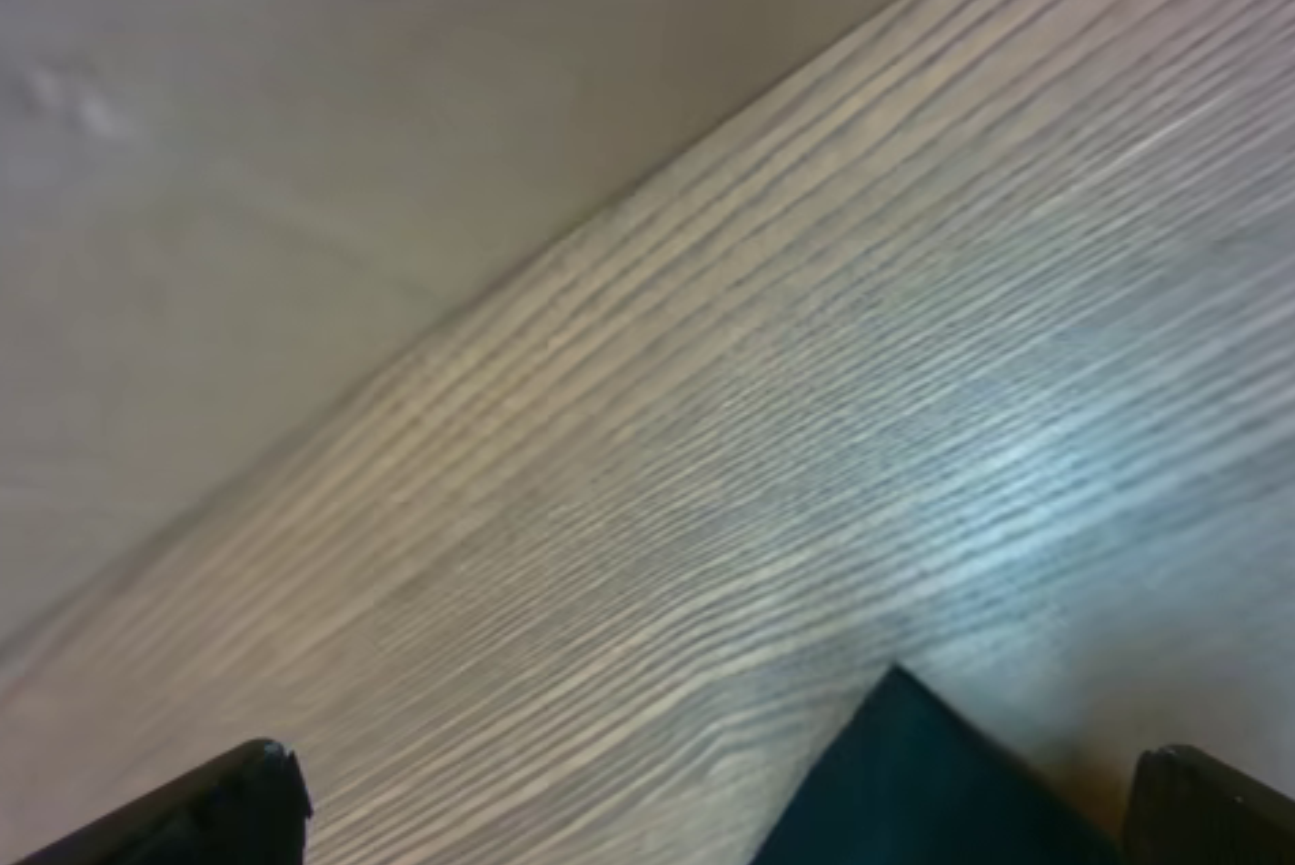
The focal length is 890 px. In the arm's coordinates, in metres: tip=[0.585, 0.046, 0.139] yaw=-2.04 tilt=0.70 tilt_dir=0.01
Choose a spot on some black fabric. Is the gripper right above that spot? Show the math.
Black fabric: pixel (931, 863)
Going straight down, the gripper lands at: (923, 696)
Error right in the picture ≈ 0.001 m
Error up in the picture ≈ -0.041 m
Picture right, in the arm's axes = (cos(yaw), sin(yaw)) = (cos(-2.04), sin(-2.04)) = (-0.452, -0.892)
Picture up, in the arm's axes = (-sin(yaw), cos(yaw)) = (0.892, -0.452)
Move = error right · picture right + error up · picture up = 0.001 · (-0.452, -0.892) + (-0.041) · (0.892, -0.452) = (-0.037, 0.018) m
Target = tip + move = (0.585, 0.046) + (-0.037, 0.018) = (0.548, 0.064) m
Length of the move = √((-0.037)² + 0.018²) = 0.041 m
Lined up (within 0.02 m)? 0.041 ≥ 0.02, so no
